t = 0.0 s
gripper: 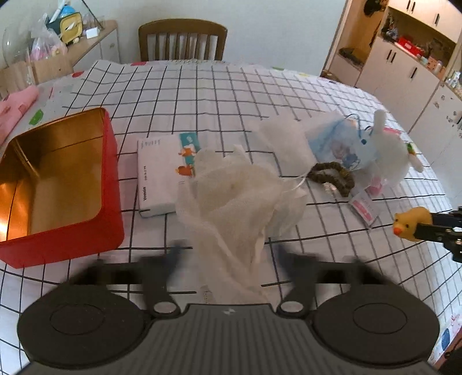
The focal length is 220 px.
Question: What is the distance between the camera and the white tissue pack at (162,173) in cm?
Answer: About 24.5 centimeters.

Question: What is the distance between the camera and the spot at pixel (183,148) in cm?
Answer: Its depth is about 27.4 centimeters.

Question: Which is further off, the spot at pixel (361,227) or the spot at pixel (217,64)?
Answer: The farther one is the spot at pixel (217,64).

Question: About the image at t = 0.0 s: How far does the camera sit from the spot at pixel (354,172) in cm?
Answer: Approximately 30.4 centimeters.

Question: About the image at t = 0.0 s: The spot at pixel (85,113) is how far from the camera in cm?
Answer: Somewhere near 24.2 centimeters.

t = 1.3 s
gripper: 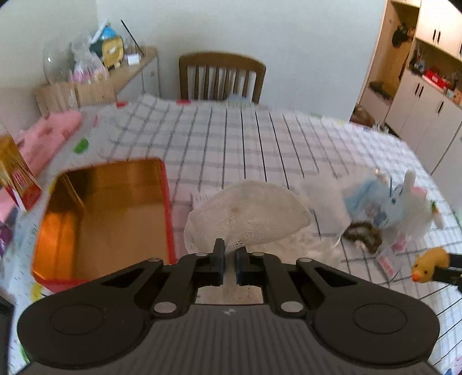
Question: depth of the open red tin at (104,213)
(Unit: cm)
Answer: 30.1 centimeters, roughly.

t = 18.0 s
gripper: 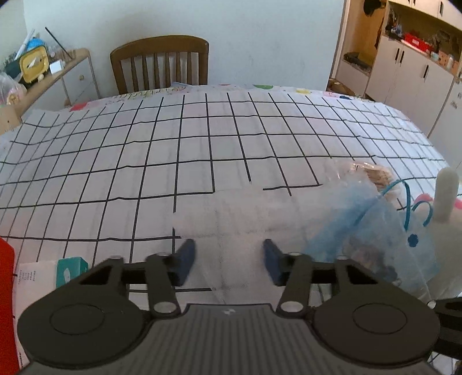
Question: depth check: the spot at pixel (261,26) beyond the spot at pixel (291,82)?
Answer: no

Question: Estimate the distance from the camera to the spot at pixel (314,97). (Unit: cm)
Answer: It's about 37.6 centimeters away.

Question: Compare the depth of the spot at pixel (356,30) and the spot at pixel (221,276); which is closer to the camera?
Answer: The spot at pixel (221,276) sits closer.

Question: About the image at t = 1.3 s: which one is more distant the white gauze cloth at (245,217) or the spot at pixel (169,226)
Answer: The spot at pixel (169,226).

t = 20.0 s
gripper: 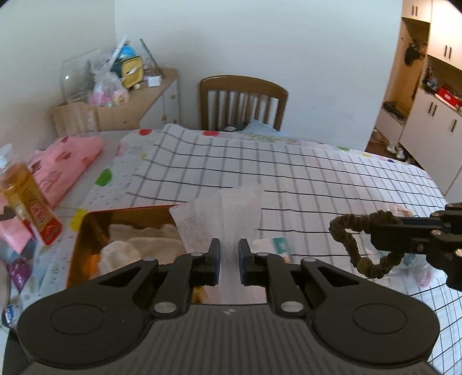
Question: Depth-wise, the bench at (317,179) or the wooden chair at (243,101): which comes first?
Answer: The bench, by the look of it.

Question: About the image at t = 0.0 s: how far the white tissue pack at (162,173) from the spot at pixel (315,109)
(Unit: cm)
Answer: It's about 36.7 centimeters.

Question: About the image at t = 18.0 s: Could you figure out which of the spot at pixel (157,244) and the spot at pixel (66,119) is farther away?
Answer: The spot at pixel (66,119) is further.

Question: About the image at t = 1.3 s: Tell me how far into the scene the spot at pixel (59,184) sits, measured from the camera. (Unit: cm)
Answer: The camera is 26.3 centimeters from the spot at pixel (59,184).

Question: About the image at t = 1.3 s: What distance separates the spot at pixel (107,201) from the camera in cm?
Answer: 31.4 centimeters or so.

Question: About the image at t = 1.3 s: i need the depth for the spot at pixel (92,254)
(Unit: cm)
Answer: That's 25.6 centimeters.

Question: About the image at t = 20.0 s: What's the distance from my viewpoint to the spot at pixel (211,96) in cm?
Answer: I'd estimate 108.9 centimeters.

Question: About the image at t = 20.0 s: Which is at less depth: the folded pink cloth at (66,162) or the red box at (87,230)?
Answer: Going with the red box.

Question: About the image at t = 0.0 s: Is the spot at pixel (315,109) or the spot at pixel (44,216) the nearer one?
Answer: The spot at pixel (44,216), by the look of it.

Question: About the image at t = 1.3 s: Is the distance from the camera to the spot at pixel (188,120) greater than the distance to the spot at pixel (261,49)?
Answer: no

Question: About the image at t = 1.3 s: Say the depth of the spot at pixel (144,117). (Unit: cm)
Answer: Depth: 47.7 centimeters.

